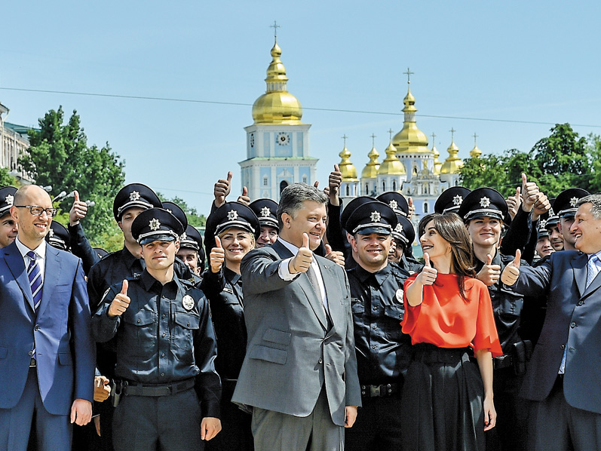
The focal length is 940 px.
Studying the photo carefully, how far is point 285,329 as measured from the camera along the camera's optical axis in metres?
6.54

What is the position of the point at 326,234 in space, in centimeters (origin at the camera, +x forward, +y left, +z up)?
(924, -25, -9)

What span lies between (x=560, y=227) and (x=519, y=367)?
139cm

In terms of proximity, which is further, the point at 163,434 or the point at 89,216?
the point at 89,216

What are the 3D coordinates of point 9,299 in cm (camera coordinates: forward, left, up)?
(687, 213, -54)

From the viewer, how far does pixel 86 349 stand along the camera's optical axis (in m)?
6.98

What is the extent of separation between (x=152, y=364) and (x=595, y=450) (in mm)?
3333

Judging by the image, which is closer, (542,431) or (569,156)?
(542,431)

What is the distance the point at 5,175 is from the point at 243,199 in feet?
124

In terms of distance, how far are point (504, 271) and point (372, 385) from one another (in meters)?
1.41

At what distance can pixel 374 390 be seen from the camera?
7.43 meters

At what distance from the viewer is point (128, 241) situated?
307 inches

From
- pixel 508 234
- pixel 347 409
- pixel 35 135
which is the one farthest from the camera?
pixel 35 135

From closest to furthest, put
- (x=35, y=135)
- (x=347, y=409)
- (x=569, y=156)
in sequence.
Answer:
1. (x=347, y=409)
2. (x=569, y=156)
3. (x=35, y=135)

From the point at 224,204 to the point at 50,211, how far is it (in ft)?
5.87

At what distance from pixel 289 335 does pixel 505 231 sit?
156 inches

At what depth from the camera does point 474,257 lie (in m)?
8.00

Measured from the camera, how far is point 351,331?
6.93m

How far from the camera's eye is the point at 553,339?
7.20 m

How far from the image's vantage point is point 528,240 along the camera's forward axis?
8.96 meters

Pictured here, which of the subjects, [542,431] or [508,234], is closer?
[542,431]

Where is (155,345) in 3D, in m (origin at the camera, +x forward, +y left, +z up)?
(6.85, 1.06, -0.88)

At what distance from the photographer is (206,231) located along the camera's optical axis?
8478 millimetres
